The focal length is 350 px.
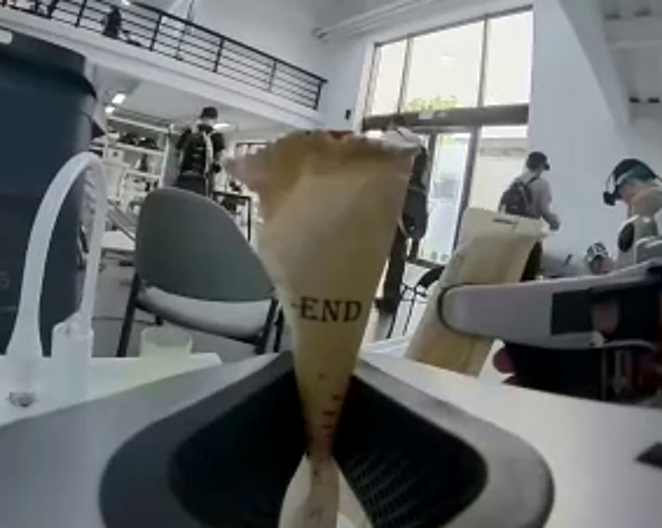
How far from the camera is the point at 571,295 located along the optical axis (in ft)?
0.489

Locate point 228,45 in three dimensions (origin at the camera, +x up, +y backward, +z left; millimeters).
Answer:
(3814, -5272, 1834)

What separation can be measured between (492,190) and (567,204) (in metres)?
1.164

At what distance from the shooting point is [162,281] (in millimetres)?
868

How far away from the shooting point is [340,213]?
81 mm

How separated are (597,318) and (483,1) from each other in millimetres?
6042

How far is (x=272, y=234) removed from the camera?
0.295 ft

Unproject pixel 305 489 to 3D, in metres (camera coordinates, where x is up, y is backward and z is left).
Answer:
(-0.075, -0.111, 0.008)

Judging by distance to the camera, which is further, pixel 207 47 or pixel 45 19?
pixel 207 47

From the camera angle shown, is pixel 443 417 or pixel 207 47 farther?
pixel 207 47

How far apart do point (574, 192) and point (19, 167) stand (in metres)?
4.703

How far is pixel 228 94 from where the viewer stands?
18.041ft

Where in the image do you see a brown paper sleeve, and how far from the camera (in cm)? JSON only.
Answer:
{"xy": [331, 258], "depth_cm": 8.4}

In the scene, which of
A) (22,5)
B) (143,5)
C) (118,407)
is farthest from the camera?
(143,5)

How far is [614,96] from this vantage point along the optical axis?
8.930 feet

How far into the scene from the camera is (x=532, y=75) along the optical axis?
12.550ft

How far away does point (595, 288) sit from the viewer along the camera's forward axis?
0.144 metres

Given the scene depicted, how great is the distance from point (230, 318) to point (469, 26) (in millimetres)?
5839
